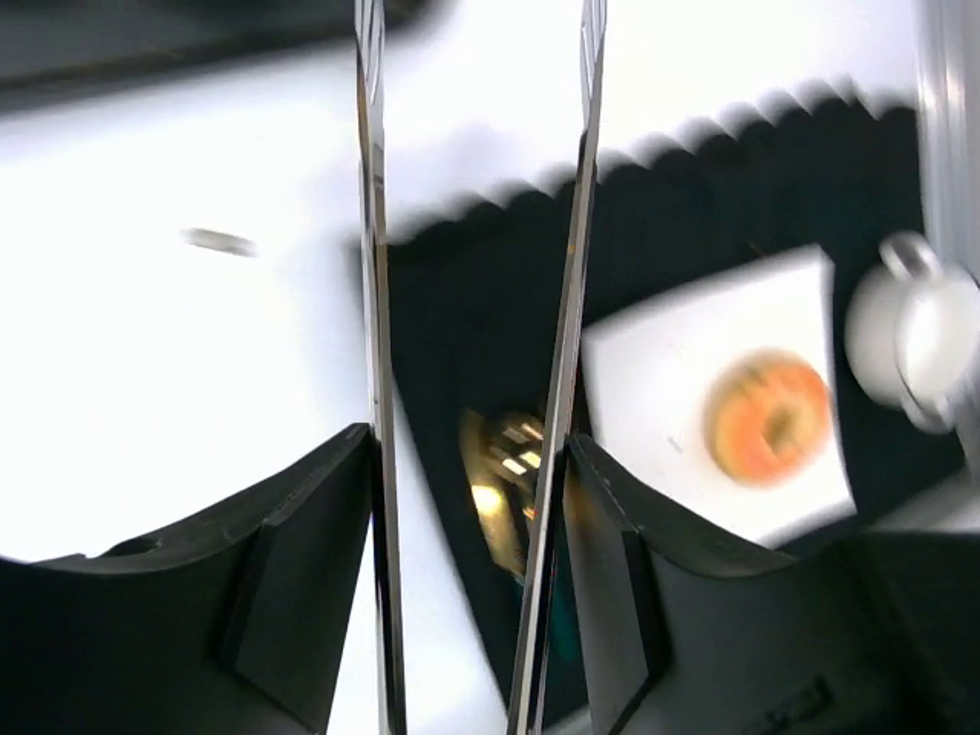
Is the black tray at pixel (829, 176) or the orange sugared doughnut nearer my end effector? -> the orange sugared doughnut
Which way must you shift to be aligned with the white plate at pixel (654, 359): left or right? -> right
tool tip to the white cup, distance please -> ~18 inches
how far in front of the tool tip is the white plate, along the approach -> ~7 inches
